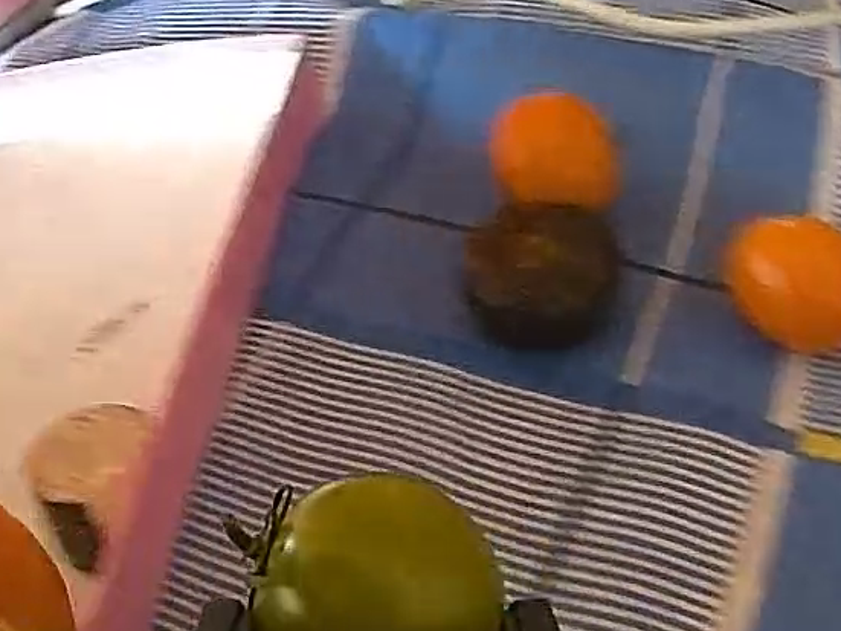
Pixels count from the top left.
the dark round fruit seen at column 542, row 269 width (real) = 3.8 centimeters.
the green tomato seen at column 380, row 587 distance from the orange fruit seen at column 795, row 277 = 14.7 centimeters.
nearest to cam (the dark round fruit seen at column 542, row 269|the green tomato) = The green tomato.
